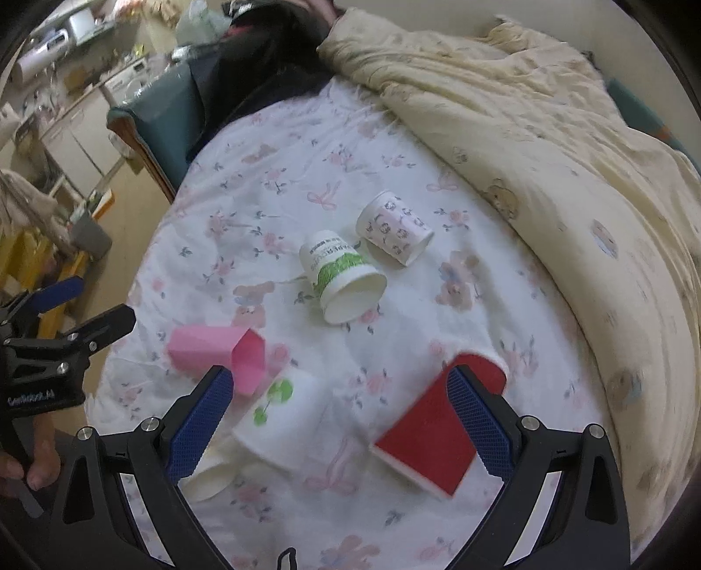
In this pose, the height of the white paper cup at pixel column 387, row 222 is 0.054 meters.
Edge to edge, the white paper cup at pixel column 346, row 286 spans 0.056 meters.
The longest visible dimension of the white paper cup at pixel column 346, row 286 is 0.097 meters.
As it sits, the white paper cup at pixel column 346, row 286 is 0.060 meters tall.
